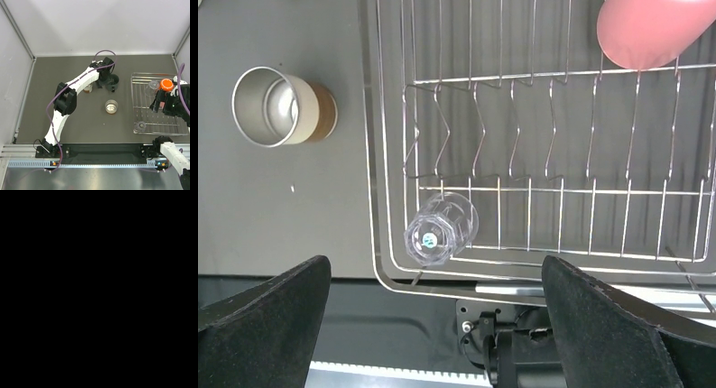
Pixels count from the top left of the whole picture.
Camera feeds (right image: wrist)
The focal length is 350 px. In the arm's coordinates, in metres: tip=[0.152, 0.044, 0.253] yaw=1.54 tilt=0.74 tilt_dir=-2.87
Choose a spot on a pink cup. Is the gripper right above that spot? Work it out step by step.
Pink cup: at (652, 26)
Spot straight below the gripper: (497, 196)
Error right in the image ≈ 0.108 m
Error up in the image ≈ 0.130 m
Image right, in the arm's axes = (cos(yaw), sin(yaw)) = (cos(1.54), sin(1.54)) = (0.031, 1.000)
Image up, in the arm's axes = (-sin(yaw), cos(yaw)) = (-1.000, 0.031)
Move = error right · image right + error up · image up = 0.108 · (0.031, 1.000) + 0.130 · (-1.000, 0.031) = (-0.127, 0.112) m
Goal = tip + move = (0.152, 0.044) + (-0.127, 0.112) = (0.025, 0.156) m
Length of the move = √((-0.127)² + 0.112²) = 0.169 m
Lined up (within 0.02 m)? 0.169 ≥ 0.02, so no
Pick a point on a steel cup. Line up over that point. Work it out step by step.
Steel cup: at (283, 104)
Spot straight below the gripper: (497, 196)
Error right in the image ≈ -0.241 m
Error up in the image ≈ 0.098 m
Image right, in the arm's axes = (cos(yaw), sin(yaw)) = (cos(1.54), sin(1.54)) = (0.031, 1.000)
Image up, in the arm's axes = (-sin(yaw), cos(yaw)) = (-1.000, 0.031)
Move = error right · image right + error up · image up = -0.241 · (0.031, 1.000) + 0.098 · (-1.000, 0.031) = (-0.105, -0.238) m
Goal = tip + move = (0.152, 0.044) + (-0.105, -0.238) = (0.047, -0.194) m
Length of the move = √((-0.105)² + (-0.238)²) = 0.260 m
Lined up already (within 0.02 m)? 0.260 ≥ 0.02, so no
